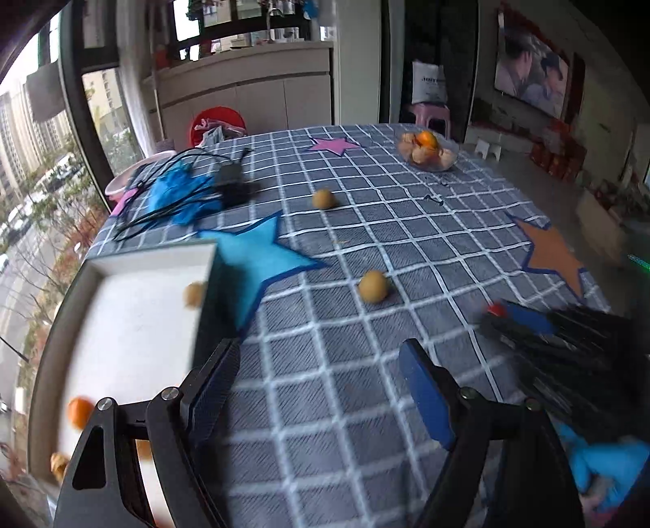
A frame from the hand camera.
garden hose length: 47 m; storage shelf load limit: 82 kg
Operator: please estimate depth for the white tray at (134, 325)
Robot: about 0.195 m
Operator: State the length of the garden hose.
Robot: 47 m
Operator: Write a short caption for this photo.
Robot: Fruit and stars on a checked tablecloth
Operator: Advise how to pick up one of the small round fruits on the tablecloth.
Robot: grip gently around its middle
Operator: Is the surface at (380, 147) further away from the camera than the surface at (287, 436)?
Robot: yes
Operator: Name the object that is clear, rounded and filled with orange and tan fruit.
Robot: a fruit bowl
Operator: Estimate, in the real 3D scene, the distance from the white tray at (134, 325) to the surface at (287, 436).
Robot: about 0.179 m
